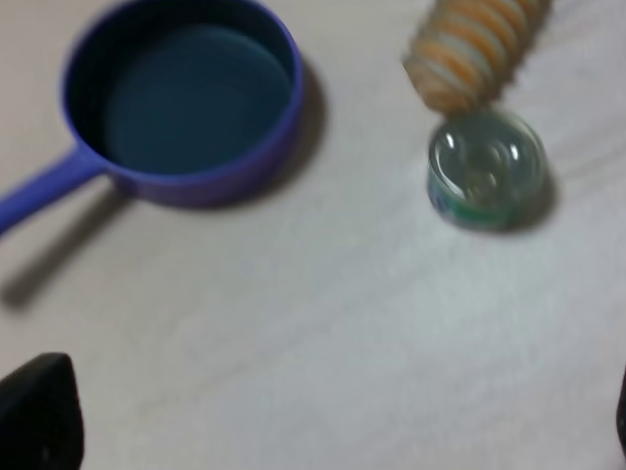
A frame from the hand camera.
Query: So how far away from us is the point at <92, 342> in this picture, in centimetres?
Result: 36.7 cm.
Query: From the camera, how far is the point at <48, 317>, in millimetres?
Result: 374 mm.
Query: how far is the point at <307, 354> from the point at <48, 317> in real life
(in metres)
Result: 0.146 m.
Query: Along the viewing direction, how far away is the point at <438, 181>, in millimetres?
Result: 371 mm.
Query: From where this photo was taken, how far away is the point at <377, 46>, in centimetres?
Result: 45.3 cm.
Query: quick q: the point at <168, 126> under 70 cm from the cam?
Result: Yep.
